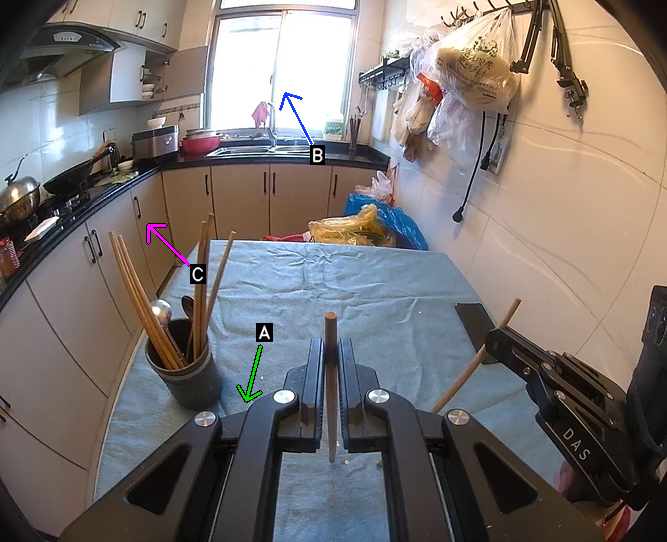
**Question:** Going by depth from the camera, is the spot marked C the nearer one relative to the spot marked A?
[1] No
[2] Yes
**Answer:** 1

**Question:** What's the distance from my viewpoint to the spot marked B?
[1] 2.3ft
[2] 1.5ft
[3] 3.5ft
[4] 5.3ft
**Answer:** 4

